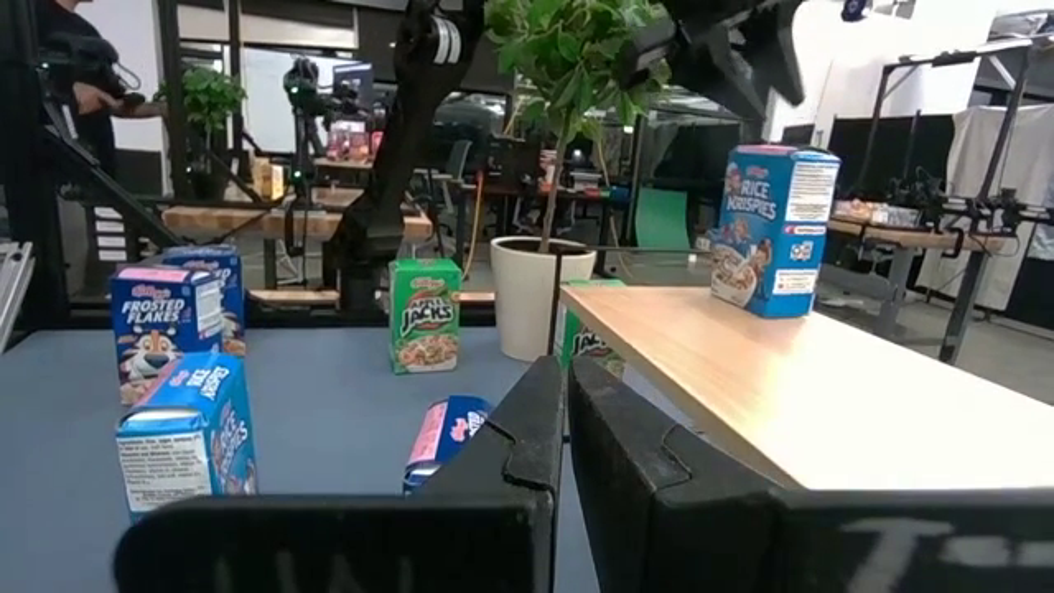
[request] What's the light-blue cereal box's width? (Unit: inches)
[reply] 3.3 inches.
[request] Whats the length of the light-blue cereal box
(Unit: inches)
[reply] 4.7 inches.
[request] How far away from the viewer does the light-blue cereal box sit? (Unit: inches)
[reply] 14.9 inches.
